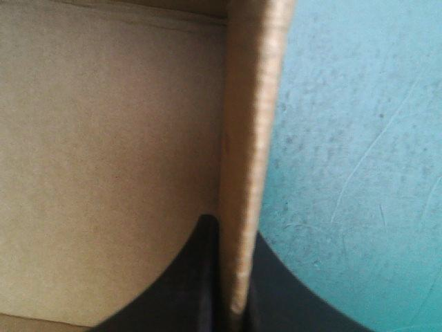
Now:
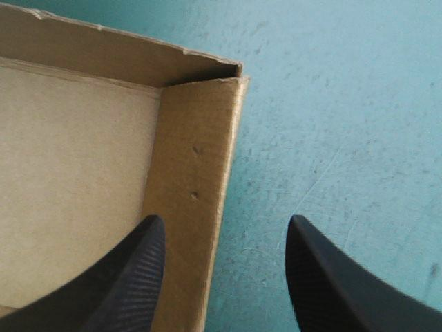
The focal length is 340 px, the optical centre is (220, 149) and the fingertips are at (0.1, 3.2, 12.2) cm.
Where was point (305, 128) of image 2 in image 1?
[365, 55]
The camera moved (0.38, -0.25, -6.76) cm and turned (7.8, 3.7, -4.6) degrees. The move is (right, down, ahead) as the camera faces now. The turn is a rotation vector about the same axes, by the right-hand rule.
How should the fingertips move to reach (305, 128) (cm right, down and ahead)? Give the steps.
Match in image 1: (365, 55)
Lens distortion: small
Corrected for the turn = (365, 55) rotated by (-7.8, -3.7, 4.6) degrees = (341, 115)
Parallax in x = 341 - 305 = 36 px
Pixels from centre = 341 - 220 = 121 px
Depth = (focal length * move right - pixels from centre * move ahead) / parallax = (340 * 0.38 - 121 * (-6.76)) / 36 = (129.2 - (-817.96)) / 36 = 947.16 / 36 = 26.3 cm
Right of the camera = (x - centre x) * depth / focal length = (305 - 220) * 26.3 / 340 = 6.6 cm
Down from the camera = (y - centre y) * depth / focal length = (128 - 149) * 26.3 / 340 = -1.6 cm
Offset = (right, down, depth) - fingertips = (6.6, -1.6, 26.3) - (0.1, 3.2, 12.2) = (6.5, -4.8, 14.1) cm
Would the fingertips close on that exact spot? no
